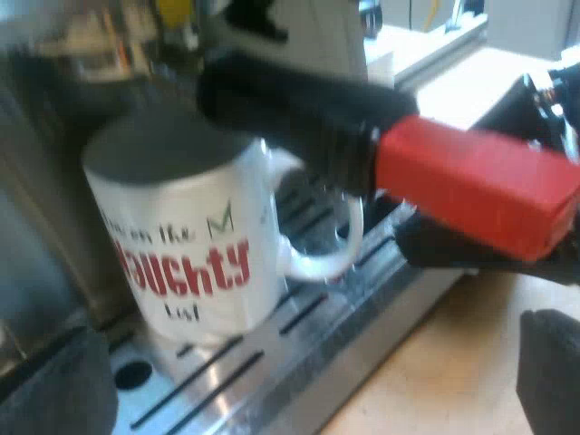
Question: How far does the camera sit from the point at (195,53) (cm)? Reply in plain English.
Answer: The camera depth at the point at (195,53) is 19.1cm.

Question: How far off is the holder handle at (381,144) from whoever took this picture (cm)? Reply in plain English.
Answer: Seen from the camera, the holder handle at (381,144) lies at a depth of 14.0cm.

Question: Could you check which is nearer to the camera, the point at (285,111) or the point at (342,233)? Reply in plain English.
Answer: Between the point at (285,111) and the point at (342,233), the lens is nearest to the point at (285,111).

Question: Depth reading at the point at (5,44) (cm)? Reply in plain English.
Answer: Relative to the camera, the point at (5,44) sits at a depth of 12.7cm.

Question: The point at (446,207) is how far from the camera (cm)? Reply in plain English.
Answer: The camera is separated from the point at (446,207) by 13.4cm.

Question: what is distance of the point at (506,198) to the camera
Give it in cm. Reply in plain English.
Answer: The distance between the lens and the point at (506,198) is 12.1cm.

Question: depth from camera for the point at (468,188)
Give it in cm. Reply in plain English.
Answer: The point at (468,188) sits 12.7cm from the camera.

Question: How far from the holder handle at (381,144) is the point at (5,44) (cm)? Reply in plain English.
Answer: The Euclidean distance from the point at (5,44) to the holder handle at (381,144) measures 9.2cm.

